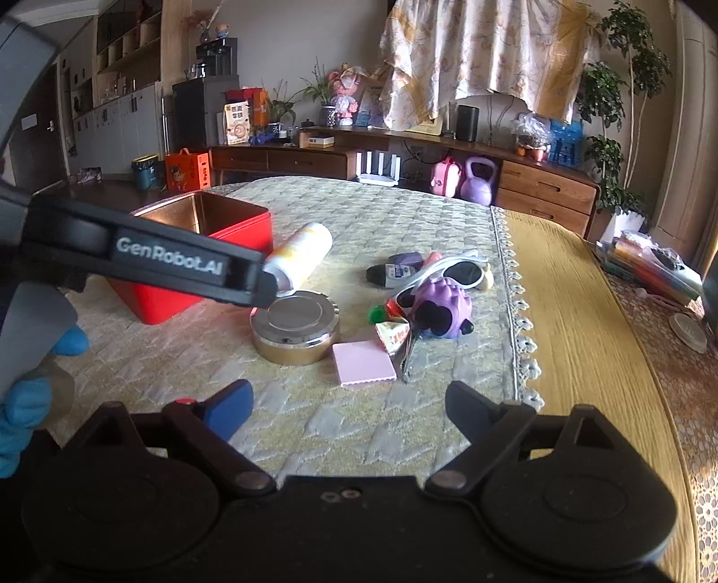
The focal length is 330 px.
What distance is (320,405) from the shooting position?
22.7 centimetres

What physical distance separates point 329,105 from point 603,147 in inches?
62.42

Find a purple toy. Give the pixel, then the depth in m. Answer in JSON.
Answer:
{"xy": [442, 312], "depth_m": 0.264}

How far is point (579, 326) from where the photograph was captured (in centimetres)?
31.1

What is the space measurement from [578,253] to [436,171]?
1.268 m

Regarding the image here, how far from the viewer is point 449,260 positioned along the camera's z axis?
33.3 centimetres

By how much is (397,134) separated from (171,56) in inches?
88.37

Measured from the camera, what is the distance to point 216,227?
451 millimetres

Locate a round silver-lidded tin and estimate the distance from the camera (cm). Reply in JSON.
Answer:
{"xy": [294, 330], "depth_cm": 25.9}

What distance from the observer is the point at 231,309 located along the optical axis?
31.2 centimetres

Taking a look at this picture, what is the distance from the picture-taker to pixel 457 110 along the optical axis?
61.99 inches

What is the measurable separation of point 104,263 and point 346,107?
213.3cm

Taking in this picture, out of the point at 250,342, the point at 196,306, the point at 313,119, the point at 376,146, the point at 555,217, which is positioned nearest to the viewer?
the point at 250,342

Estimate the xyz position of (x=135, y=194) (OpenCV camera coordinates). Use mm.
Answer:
(-1895, -974, 2351)

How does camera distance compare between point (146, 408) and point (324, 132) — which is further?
point (324, 132)

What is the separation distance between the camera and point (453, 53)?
4.424ft

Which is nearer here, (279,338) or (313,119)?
(279,338)

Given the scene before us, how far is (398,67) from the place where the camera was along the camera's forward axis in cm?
145.4

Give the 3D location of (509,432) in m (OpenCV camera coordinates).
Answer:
(0.038, 0.031, 0.071)
